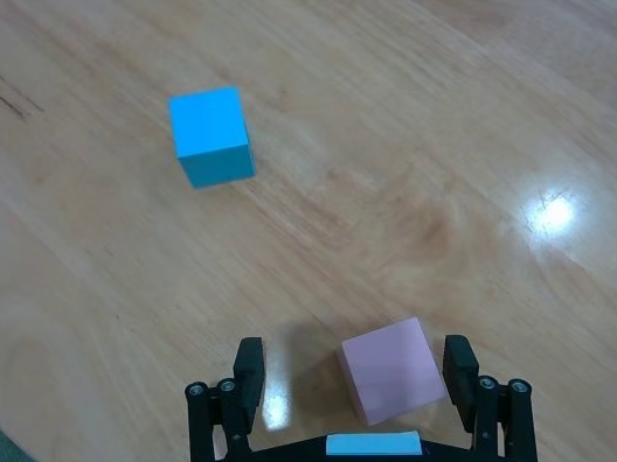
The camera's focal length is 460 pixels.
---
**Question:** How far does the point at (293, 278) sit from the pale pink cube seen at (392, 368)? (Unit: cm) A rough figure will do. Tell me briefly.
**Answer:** That's roughly 6 centimetres.

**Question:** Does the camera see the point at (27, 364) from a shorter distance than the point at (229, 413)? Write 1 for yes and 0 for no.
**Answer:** 0

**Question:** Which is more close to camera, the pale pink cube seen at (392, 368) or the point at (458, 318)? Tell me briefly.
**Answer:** The pale pink cube seen at (392, 368) sits closer.

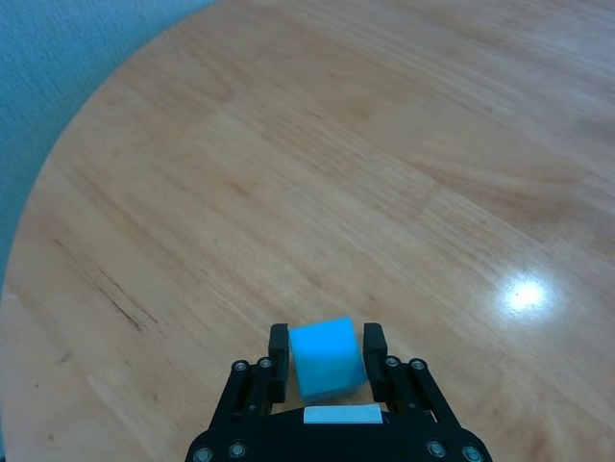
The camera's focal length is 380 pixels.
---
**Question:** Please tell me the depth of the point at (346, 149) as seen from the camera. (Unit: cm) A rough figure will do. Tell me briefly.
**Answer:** About 27 centimetres from the camera.

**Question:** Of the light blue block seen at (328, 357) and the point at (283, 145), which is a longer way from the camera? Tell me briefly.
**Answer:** The point at (283, 145) is farther.

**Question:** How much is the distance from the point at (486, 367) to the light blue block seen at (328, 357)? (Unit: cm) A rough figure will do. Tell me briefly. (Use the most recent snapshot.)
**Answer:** It's about 9 centimetres.

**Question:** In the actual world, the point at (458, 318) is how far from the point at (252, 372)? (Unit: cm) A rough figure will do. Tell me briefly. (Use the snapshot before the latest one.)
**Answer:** Straight line: 10 centimetres.

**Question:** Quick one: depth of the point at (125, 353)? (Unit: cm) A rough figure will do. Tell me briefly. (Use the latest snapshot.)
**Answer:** That's 20 centimetres.

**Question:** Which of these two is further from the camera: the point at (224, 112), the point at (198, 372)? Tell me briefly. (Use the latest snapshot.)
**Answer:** The point at (224, 112) is farther.

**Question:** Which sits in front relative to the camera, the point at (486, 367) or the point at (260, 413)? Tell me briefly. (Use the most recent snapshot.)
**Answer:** The point at (260, 413) is closer to the camera.

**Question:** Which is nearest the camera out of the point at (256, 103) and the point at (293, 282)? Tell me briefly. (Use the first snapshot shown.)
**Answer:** The point at (293, 282) sits closer.

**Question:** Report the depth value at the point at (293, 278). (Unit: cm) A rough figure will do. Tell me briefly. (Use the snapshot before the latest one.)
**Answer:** I'd say 20 centimetres.

